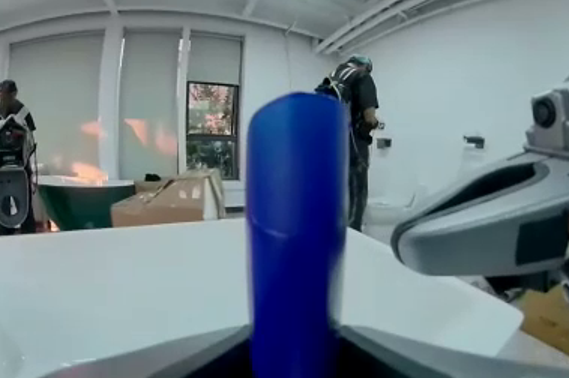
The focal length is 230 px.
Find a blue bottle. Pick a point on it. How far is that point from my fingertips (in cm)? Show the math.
Where the fingertips would meet: pixel (314, 319), depth ≈ 11.0 cm
Blue bottle: pixel (296, 281), depth ≈ 8.0 cm
Forward = object depth - fingertip depth = 8.0 - 11.0 = -3.0 cm
Right of the fingertips ≈ -0.9 cm
Down from the fingertips ≈ -2.9 cm
Straight-line distance = sqrt(forward^2 + right^2 + down^2) = sqrt((-3.0)^2 + (-0.9)^2 + (-2.9)^2) = 4.3 cm
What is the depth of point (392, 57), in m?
2.390
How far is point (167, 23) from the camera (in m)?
2.173
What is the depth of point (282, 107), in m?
0.078
